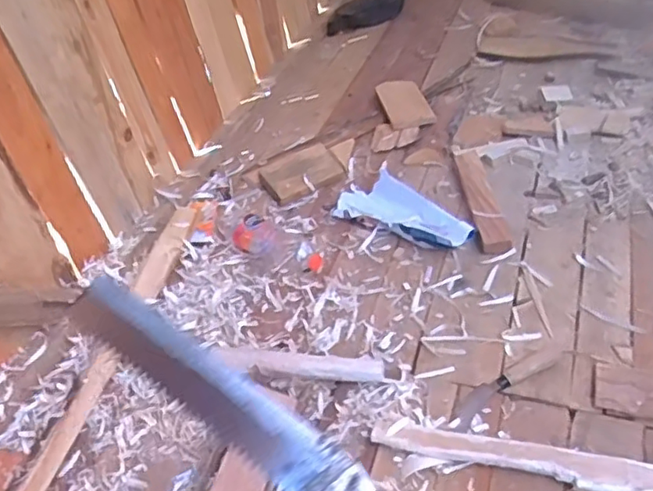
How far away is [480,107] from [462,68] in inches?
7.55

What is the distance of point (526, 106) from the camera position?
4.453ft

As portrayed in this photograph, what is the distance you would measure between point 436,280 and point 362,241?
0.15 meters

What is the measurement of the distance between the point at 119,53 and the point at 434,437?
0.82 meters

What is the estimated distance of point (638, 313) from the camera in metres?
0.91

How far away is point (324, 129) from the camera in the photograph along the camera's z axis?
1.42m

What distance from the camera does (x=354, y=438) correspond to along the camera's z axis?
2.648 feet

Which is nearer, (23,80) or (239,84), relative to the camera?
(23,80)

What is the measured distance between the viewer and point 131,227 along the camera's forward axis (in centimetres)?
115.3

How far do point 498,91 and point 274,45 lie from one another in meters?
0.59

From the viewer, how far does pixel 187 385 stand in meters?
0.36

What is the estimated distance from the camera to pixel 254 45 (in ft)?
5.04

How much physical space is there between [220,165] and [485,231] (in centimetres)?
59.1

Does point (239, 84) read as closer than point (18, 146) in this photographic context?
No

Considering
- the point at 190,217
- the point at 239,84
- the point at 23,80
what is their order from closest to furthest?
the point at 23,80
the point at 190,217
the point at 239,84

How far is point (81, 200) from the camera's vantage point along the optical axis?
1049 mm

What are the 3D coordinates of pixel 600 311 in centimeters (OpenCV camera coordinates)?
(40.6, 9.8, 92.8)

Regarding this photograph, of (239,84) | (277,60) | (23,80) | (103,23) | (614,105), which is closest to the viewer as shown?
(23,80)

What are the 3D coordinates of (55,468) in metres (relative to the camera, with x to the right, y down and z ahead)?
(-0.349, 0.287, 0.804)

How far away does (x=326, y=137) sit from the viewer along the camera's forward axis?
1370 millimetres

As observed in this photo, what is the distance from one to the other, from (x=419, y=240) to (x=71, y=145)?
23.35 inches

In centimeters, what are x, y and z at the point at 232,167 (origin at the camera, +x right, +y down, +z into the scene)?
(-20.0, -16.5, 133.0)

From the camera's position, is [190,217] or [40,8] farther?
[190,217]
